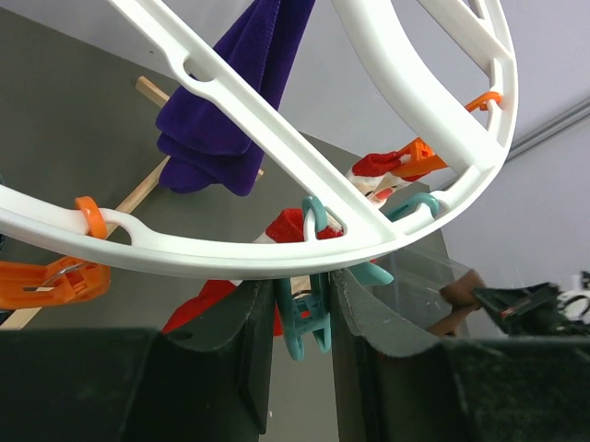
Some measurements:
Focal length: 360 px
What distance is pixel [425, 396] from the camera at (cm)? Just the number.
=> 4.0
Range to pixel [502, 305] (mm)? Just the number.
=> 567
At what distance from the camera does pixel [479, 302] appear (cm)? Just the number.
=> 61.8
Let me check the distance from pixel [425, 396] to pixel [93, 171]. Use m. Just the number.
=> 0.582
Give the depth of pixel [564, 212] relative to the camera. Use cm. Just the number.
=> 80.9
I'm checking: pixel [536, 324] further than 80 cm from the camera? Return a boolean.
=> False
